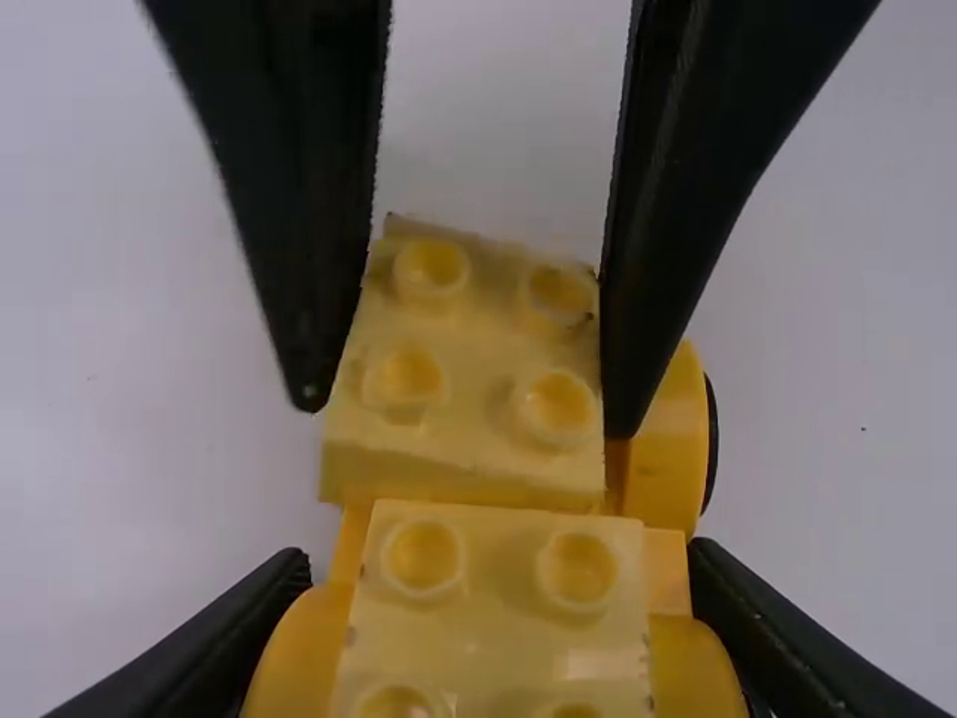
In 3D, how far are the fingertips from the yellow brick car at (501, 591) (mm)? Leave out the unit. 34
